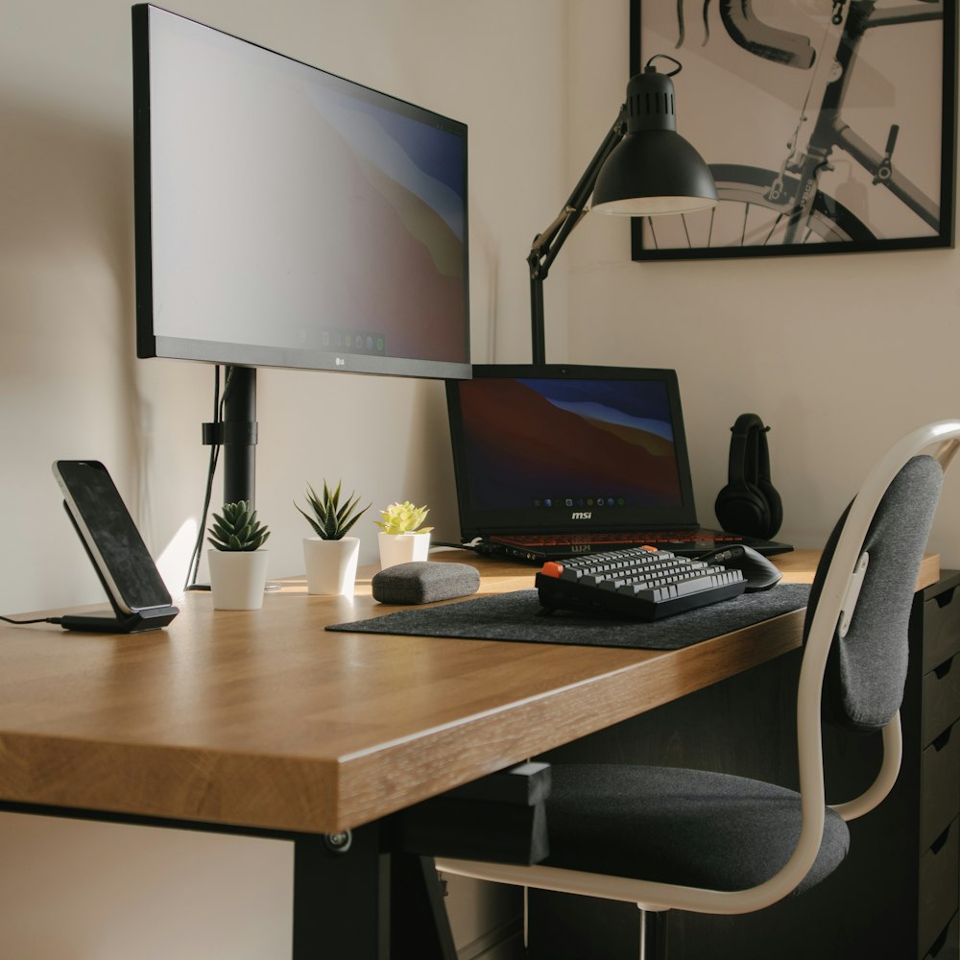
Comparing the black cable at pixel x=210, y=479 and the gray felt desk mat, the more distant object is the black cable.
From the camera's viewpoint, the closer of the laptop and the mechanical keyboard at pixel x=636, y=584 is the mechanical keyboard.
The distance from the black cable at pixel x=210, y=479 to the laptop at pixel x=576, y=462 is 0.77 meters.
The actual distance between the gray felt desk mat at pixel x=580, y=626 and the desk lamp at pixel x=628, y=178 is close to 0.86 meters.
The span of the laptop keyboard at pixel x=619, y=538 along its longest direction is 0.38 meters.
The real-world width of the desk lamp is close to 0.16 meters.
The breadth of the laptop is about 0.31 meters.
